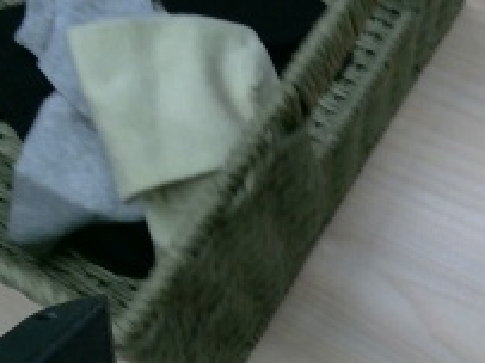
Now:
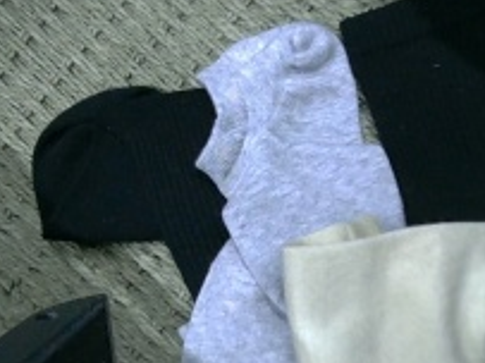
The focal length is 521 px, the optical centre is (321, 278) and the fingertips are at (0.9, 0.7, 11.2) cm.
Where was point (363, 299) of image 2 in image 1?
[136, 64]
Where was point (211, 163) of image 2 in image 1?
[29, 39]
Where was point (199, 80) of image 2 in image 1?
out of view
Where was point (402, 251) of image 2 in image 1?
[163, 31]
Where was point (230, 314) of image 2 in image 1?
[49, 130]
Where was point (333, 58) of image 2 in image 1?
out of view
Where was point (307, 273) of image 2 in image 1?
[84, 44]
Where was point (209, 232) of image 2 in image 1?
[35, 93]
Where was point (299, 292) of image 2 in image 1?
[81, 59]
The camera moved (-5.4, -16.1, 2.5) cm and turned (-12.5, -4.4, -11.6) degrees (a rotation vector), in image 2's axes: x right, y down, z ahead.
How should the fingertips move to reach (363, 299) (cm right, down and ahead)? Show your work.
Match in image 1: (136, 64)
Lens distortion: small
Without the rotation = (136, 64) rotated by (12.5, 4.4, 11.6) degrees = (222, -111)
Disparity in y = -111 - 299 = -410 px
Pixels from centre = -111 - 278 = -389 px
Depth = (focal length · move down - pixels from centre · move ahead) / disparity = (521 · (-16.1) - (-389) · 2.5) / (-410) = (-8388.1 - (-972.5)) / (-410) = -7415.6 / (-410) = 18.1 cm
Right of the camera = (x - centre x) · depth / focal length = (363 - 321) · 18.1 / 521 = 1.5 cm
Down from the camera = (y - centre y) · depth / focal length = (299 - 278) · 18.1 / 521 = 0.7 cm
From the fingertips = (right, down, depth) - fingertips = (1.5, 0.7, 18.1) - (0.9, 0.7, 11.2) = (0.6, 0.0, 6.9) cm
Is that point where the fingertips would close? no
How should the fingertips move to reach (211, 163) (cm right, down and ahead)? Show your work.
Match in image 1: (29, 39)
Lens distortion: small
Without the rotation = (29, 39) rotated by (12.5, 4.4, 11.6) degrees = (112, -162)
Disparity in y = -162 - 163 = -325 px
Pixels from centre = -162 - 278 = -440 px
Depth = (focal length · move down - pixels from centre · move ahead) / disparity = (521 · (-16.1) - (-440) · 2.5) / (-325) = (-8388.1 - (-1100)) / (-325) = -7288.1 / (-325) = 22.4 cm
Right of the camera = (x - centre x) · depth / focal length = (211 - 321) · 22.4 / 521 = -4.7 cm
Down from the camera = (y - centre y) · depth / focal length = (163 - 278) · 22.4 / 521 = -4.9 cm
From the fingertips = (right, down, depth) - fingertips = (-4.7, -4.9, 22.4) - (0.9, 0.7, 11.2) = (-5.6, -5.6, 11.2) cm
Is that point where the fingertips would close? no
